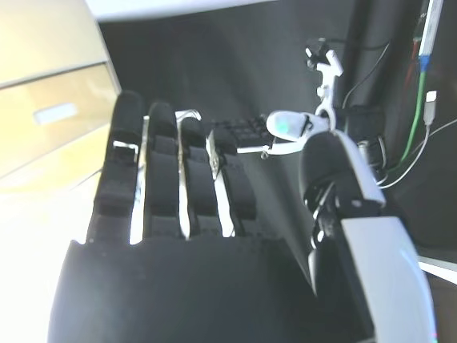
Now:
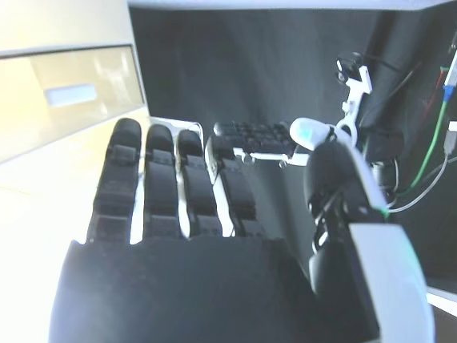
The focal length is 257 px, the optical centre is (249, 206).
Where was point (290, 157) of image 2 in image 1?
[270, 148]
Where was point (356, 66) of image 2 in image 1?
[323, 52]
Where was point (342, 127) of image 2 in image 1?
[321, 113]
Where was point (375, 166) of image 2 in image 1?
[361, 146]
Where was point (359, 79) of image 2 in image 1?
[328, 63]
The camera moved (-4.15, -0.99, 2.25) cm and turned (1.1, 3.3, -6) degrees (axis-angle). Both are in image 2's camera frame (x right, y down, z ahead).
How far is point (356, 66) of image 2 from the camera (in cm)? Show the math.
Same point in image 1: (323, 52)
Lens distortion: too large to triangulate
Depth: about 33.5 cm
